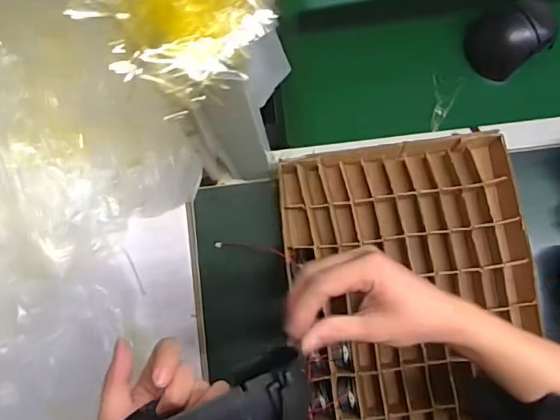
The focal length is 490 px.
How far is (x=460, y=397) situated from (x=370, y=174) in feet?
0.994

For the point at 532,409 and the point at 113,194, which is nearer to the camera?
the point at 532,409

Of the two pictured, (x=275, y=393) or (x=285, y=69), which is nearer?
(x=275, y=393)

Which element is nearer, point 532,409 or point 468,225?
point 532,409

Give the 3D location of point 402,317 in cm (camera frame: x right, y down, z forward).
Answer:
(8.8, 7.7, 34.2)

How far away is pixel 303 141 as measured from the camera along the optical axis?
87.1cm

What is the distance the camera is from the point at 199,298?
26.51 inches

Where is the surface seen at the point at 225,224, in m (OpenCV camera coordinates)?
(-0.075, 0.021, 0.691)

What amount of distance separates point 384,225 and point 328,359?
0.186m

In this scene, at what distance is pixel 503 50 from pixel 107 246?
0.619m

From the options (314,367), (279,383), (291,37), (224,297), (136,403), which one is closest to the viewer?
(279,383)

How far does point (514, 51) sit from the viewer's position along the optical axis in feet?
2.268

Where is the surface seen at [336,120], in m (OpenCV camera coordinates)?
(0.099, -0.152, 0.849)

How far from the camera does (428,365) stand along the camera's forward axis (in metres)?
0.604

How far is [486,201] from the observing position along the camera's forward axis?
24.90 inches

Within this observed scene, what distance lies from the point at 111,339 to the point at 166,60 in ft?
1.398

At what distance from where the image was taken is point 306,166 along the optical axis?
65.0cm

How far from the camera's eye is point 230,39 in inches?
10.57

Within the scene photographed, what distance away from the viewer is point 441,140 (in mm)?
647

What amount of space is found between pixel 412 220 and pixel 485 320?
284 mm

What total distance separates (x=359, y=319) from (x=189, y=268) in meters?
0.383

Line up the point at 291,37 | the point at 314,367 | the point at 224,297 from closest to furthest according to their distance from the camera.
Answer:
the point at 314,367 < the point at 224,297 < the point at 291,37

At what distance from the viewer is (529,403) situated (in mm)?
367
